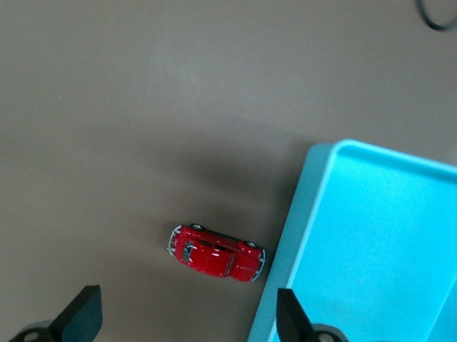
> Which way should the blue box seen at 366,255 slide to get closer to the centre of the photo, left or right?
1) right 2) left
2) left
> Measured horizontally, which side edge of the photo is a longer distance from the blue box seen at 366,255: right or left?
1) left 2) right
1) left
